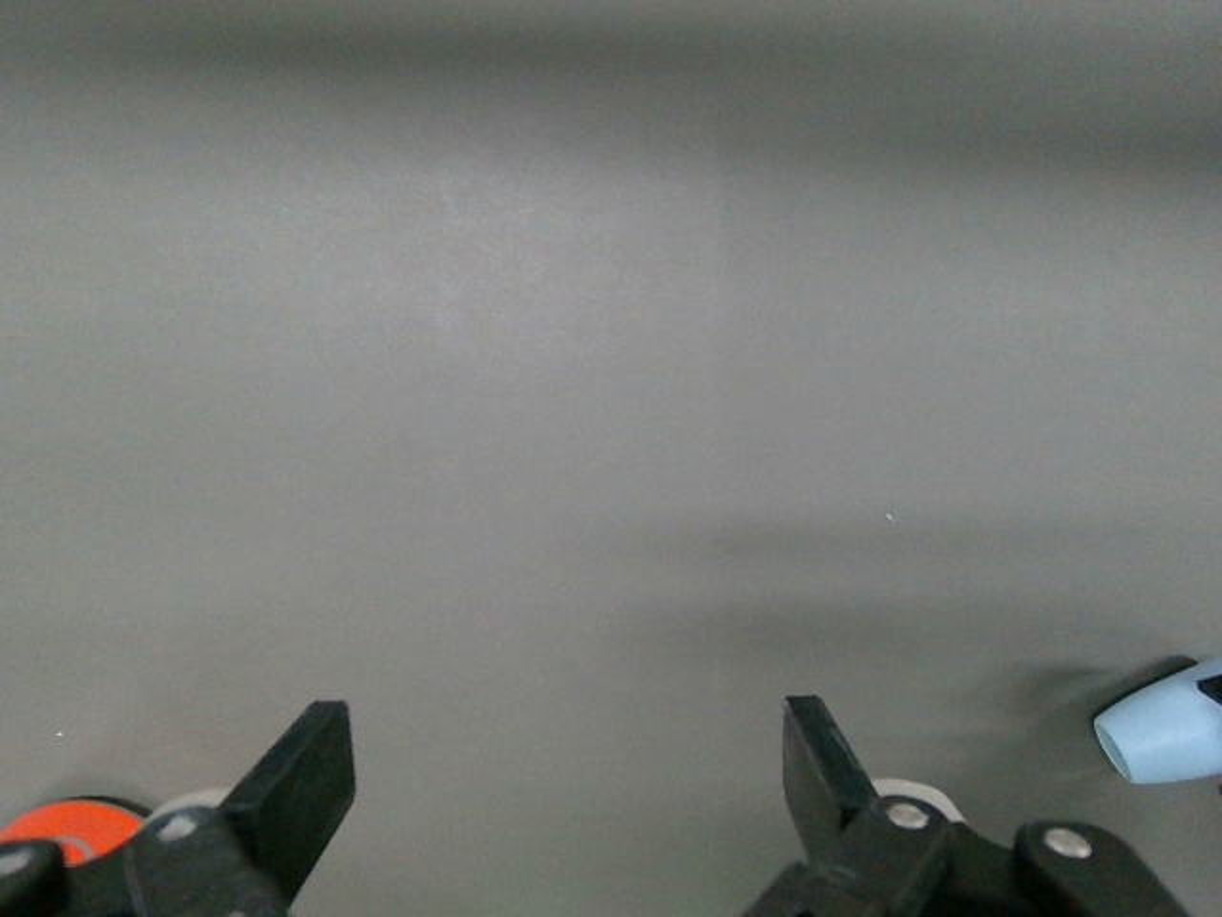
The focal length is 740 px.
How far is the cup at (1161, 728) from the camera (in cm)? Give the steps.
Actual size ≈ 7.7 cm
Edge pixels: (1155, 680), (1169, 782)
Size in the image = √((1169 − 1155)² + (782 − 680)²) = 103 px
Depth = focal length × actual size / size in the image = 740 × 7.7 / 103 = 55.3 cm
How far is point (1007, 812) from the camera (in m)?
0.63
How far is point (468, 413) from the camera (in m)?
0.58
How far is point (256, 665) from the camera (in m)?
0.61
